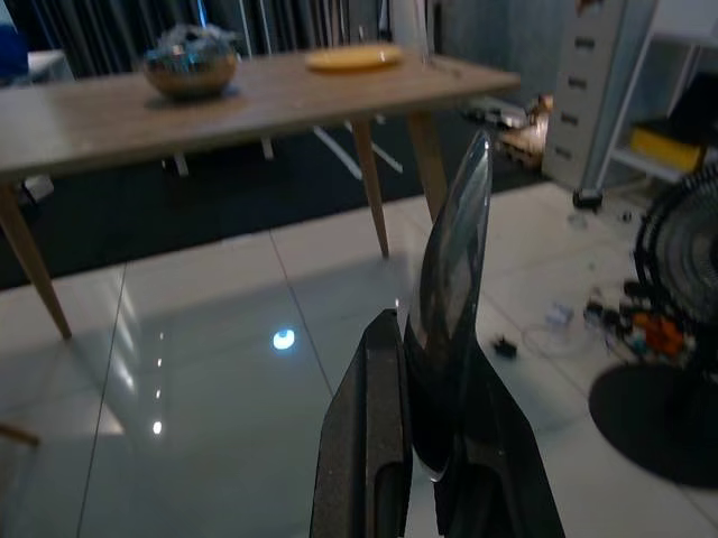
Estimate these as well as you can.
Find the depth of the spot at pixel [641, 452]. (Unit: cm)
The z-distance from the camera to the spot at pixel [641, 452] is 86.8 cm.
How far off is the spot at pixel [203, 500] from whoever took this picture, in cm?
The spot at pixel [203, 500] lies at roughly 86.1 cm from the camera.
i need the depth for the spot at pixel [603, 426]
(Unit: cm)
The camera is separated from the spot at pixel [603, 426] by 92.1 cm.
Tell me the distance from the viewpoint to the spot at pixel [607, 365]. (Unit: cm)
In this image, the depth of the spot at pixel [607, 365] is roughly 106.4 cm.
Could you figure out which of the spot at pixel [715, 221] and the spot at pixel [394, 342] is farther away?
Of the pair the spot at pixel [715, 221] and the spot at pixel [394, 342], the one farther out is the spot at pixel [715, 221].
